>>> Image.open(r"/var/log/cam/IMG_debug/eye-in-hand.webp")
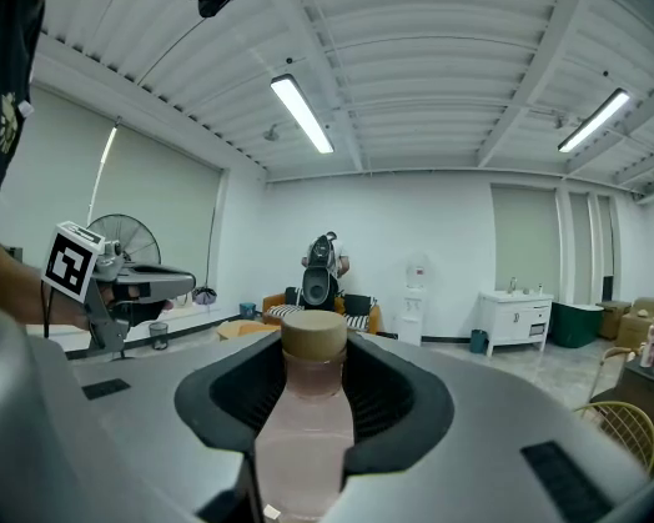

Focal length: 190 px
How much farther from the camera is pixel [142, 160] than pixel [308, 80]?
Close to 0.7 ft.
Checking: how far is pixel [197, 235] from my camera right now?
I'd say 8.4 ft.
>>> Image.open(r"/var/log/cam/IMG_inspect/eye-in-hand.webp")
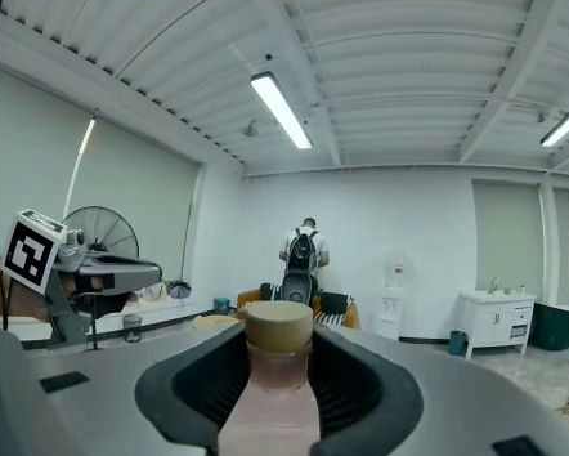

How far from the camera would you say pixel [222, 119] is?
The camera is 7.9 ft from pixel [222, 119].
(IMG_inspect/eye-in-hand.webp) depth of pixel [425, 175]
I'd estimate 8.7 ft.
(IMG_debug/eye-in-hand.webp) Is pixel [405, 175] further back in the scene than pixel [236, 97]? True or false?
true
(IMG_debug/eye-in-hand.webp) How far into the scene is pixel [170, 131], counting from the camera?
Roughly 5.2 ft.
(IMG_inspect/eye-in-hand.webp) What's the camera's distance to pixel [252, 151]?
Depth: 10.9 ft.
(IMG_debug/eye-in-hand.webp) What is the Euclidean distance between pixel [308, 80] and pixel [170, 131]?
Roughly 5.9 ft.
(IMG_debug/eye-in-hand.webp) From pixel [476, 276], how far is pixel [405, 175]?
Around 6.3 ft.
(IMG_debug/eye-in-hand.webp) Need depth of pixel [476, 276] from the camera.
About 8.2 ft.
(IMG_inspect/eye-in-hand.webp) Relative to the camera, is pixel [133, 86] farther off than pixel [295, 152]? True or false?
false
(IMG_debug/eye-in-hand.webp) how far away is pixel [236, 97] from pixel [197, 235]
Just about 6.6 ft.
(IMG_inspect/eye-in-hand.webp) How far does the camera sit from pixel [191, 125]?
Maybe 8.3 ft.
